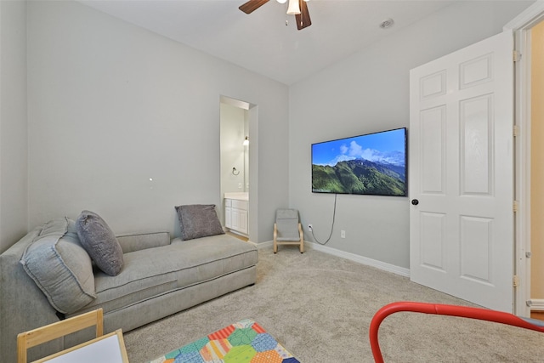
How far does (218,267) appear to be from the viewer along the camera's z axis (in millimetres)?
2184

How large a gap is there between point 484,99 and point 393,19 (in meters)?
1.38

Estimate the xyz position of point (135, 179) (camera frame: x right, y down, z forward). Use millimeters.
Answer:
(-1640, -20, 2646)

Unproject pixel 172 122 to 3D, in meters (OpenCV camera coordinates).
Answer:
(-1.32, -0.78, 2.92)

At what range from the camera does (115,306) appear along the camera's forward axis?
164 centimetres

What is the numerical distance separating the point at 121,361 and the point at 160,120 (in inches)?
101

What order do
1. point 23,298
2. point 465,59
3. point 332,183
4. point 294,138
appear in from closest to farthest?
point 23,298 < point 465,59 < point 332,183 < point 294,138

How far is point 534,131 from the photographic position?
6.68 feet

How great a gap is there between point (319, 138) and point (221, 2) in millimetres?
2263

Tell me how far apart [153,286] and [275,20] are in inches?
118

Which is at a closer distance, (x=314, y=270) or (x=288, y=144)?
(x=314, y=270)

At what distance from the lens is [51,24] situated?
85.1 inches

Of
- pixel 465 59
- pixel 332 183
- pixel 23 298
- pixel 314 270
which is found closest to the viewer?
pixel 23 298

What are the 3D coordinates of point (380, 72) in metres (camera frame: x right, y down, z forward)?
(1.45, -1.46, 2.95)

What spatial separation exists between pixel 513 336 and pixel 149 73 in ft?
14.1

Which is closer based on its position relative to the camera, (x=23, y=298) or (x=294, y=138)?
(x=23, y=298)

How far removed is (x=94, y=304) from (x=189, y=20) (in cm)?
294

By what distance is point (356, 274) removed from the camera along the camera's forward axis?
9.09ft

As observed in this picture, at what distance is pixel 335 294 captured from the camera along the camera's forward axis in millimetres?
2283

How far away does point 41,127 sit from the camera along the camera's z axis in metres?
2.11

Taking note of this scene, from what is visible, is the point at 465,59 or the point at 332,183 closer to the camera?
the point at 465,59

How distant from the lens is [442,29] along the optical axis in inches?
95.3

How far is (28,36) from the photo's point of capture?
2.05 metres
